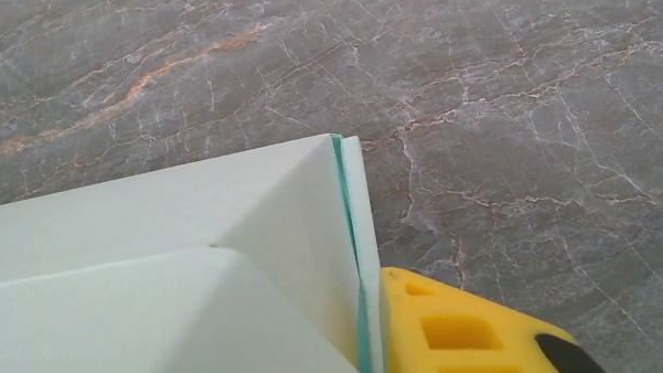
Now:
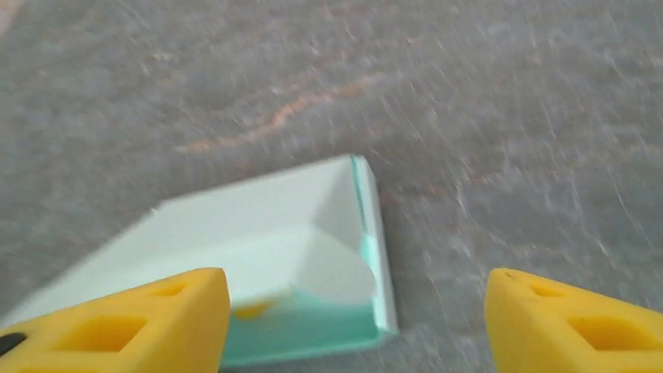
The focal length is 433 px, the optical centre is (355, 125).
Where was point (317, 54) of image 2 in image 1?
[191, 9]
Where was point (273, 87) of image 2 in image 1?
[128, 56]
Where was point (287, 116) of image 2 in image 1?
[147, 87]
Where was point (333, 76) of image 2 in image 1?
[213, 30]
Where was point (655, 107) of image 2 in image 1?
[643, 0]
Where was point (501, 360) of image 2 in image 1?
on the gripper
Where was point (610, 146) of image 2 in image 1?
[600, 51]
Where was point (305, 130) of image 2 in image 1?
[172, 100]
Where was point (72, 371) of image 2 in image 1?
on the gripper
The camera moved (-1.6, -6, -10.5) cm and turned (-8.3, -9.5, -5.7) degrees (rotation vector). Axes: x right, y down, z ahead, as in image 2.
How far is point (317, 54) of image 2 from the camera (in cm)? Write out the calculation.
In image 1: (191, 9)
Lens distortion: small
Without the rotation = (191, 9) rotated by (8.3, 9.5, 5.7) degrees = (278, -67)
Disparity in y = -67 - 54 = -121 px
Pixels from centre = -67 - 125 = -192 px
Depth = (focal length * move down - pixels from centre * move ahead) / disparity = (433 * (-6) - (-192) * (-10.5)) / (-121) = (-2598 - 2016) / (-121) = -4614 / (-121) = 38.1 cm
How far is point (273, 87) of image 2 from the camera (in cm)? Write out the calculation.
In image 1: (128, 56)
Lens distortion: small
Without the rotation = (128, 56) rotated by (8.3, 9.5, 5.7) degrees = (217, -22)
Disparity in y = -22 - 87 = -109 px
Pixels from centre = -22 - 125 = -147 px
Depth = (focal length * move down - pixels from centre * move ahead) / disparity = (433 * (-6) - (-147) * (-10.5)) / (-109) = (-2598 - 1543.5) / (-109) = -4141.5 / (-109) = 38.0 cm
